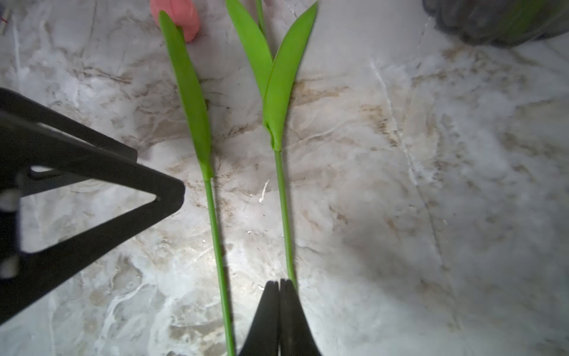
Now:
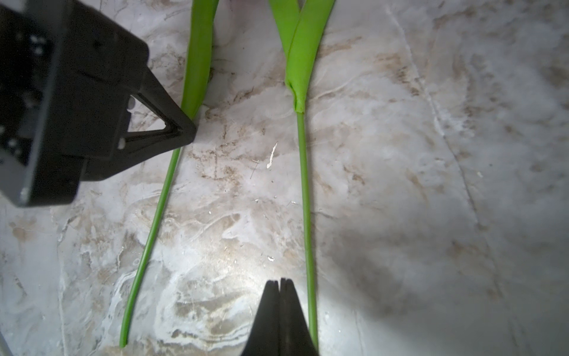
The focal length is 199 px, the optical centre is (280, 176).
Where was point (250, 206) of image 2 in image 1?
[243, 237]
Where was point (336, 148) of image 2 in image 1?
[323, 189]
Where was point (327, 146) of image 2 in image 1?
[315, 186]
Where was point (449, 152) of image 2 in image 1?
[420, 200]
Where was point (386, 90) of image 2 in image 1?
[369, 139]
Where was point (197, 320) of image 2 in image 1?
[190, 343]
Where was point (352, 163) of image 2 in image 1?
[337, 204]
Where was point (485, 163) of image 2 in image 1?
[450, 213]
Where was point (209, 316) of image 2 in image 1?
[202, 339]
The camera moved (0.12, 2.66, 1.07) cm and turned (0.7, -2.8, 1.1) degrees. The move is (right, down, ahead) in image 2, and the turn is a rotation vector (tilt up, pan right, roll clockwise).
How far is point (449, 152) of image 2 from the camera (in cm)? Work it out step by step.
Match in image 1: (420, 200)
Lens distortion: small
Without the rotation = (420, 200) rotated by (-0.7, 2.8, -1.1) degrees = (436, 201)
Parallax in y = 201 - 152 = 49 px
Pixels from centre = 201 - 176 = 25 px
Depth = (focal length · move down - pixels from centre · move ahead) / parallax = (199 · 2.66 - 25 · 1.07) / 49 = (529.34 - 26.75) / 49 = 502.59 / 49 = 10.3 cm
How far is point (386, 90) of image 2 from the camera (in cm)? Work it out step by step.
Match in image 1: (369, 139)
Lens distortion: small, but non-square pixels can throw off triangulation
Estimated depth ≈ 12.5 cm
